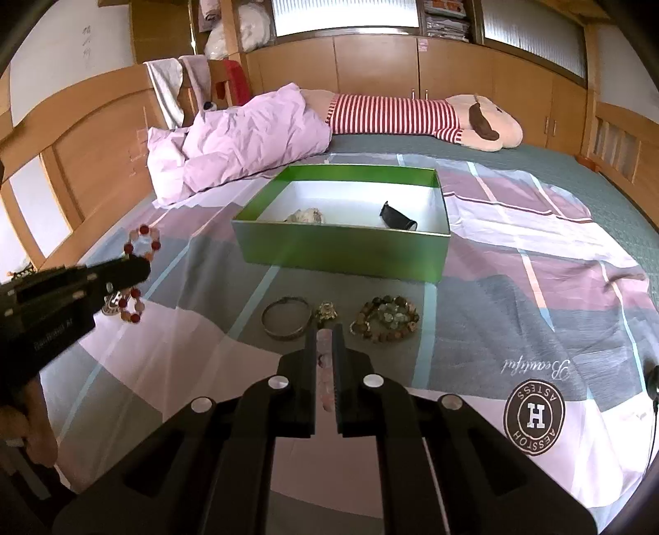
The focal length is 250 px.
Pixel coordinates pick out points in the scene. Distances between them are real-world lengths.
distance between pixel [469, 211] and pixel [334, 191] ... 10.2 inches
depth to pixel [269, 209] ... 16.0 inches
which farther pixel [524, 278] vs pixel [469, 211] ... pixel [469, 211]
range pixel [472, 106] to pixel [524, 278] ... 31.7 inches
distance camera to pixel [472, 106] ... 27.5 inches
